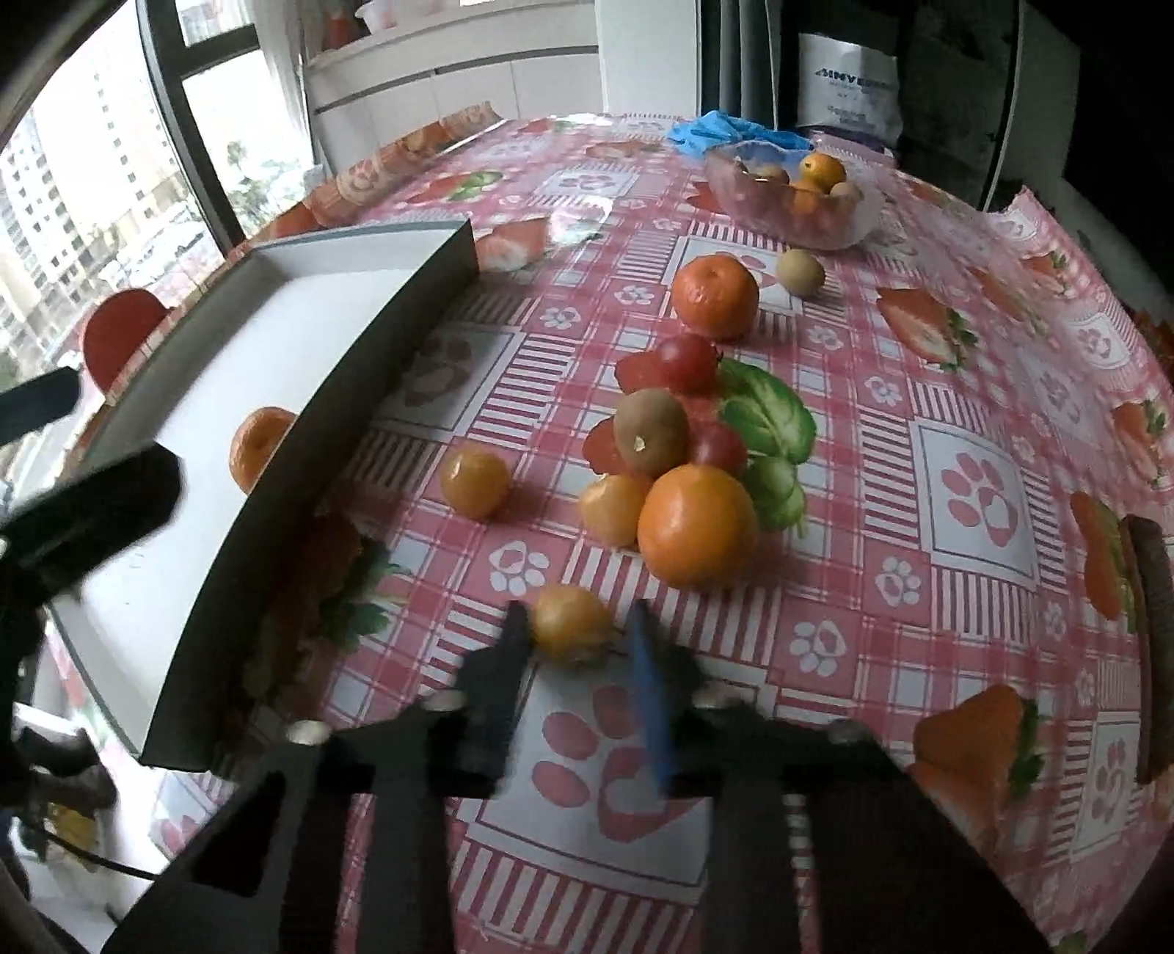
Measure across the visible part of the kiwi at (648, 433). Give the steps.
Physical size ≈ 2.4 cm
Edge pixels: (616, 439), (688, 426)
Apparent size = √((688 - 616)² + (439 - 426)²) = 73 px
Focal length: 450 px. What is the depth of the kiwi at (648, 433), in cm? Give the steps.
Distance = focal length · physical size / apparent size = 450 · 2.4 / 73 = 14.8 cm
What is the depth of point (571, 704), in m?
0.118
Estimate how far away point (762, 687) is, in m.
0.114
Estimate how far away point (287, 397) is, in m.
0.192
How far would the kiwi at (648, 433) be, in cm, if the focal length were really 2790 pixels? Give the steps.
Distance = focal length · physical size / apparent size = 2790 · 2.4 / 73 = 91.7 cm
